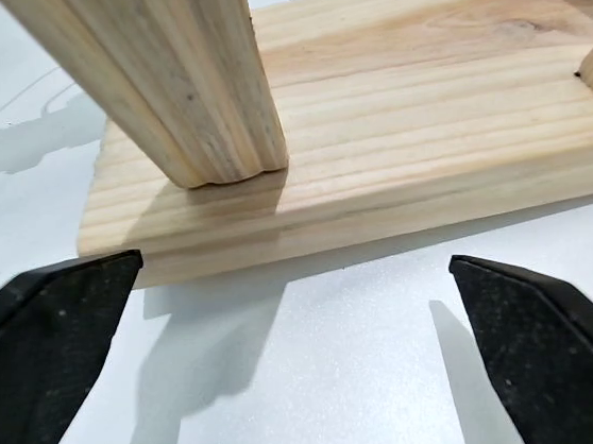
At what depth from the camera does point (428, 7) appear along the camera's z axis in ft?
0.560

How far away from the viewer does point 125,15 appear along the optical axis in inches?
2.86

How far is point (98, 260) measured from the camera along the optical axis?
0.081m

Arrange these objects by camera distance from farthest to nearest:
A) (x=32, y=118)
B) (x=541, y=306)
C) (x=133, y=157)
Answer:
(x=32, y=118)
(x=133, y=157)
(x=541, y=306)

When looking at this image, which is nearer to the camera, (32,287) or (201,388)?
(32,287)

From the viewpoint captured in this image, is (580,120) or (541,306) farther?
(580,120)

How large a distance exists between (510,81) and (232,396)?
0.506ft

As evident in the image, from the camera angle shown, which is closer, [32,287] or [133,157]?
[32,287]

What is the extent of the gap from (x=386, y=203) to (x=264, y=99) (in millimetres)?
50

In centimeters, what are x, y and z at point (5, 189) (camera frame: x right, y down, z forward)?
(-18.3, -2.0, 20.5)

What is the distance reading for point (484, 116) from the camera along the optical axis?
0.381 ft

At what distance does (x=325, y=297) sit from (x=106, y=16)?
0.103m

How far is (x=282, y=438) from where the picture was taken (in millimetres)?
98

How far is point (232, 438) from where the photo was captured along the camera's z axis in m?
0.100

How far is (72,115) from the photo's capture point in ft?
0.807

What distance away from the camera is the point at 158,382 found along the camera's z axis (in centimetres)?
11.4

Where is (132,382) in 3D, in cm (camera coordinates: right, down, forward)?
(-6.0, 5.9, 11.5)

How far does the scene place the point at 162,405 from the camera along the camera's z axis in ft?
0.357

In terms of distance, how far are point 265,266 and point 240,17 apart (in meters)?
0.086

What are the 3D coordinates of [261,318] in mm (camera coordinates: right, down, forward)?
(-13, 37, 121)

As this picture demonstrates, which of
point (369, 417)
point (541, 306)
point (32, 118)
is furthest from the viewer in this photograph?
point (32, 118)

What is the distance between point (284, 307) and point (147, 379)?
5.6 cm

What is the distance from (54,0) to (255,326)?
105 millimetres
